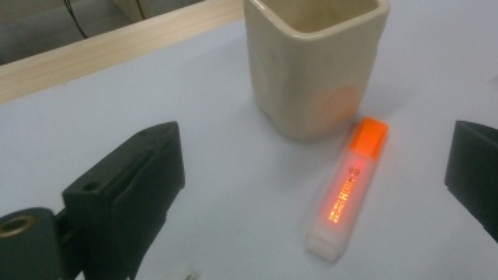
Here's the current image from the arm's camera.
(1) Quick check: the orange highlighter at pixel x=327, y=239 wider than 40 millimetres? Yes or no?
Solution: no
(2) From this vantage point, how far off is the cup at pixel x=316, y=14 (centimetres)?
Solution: Its depth is about 25.2 centimetres.
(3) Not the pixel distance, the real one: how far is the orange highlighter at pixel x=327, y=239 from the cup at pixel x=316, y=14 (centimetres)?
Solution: My estimate is 17.6 centimetres.
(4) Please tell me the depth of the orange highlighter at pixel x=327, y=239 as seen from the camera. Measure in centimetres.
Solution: It's 18.6 centimetres away.
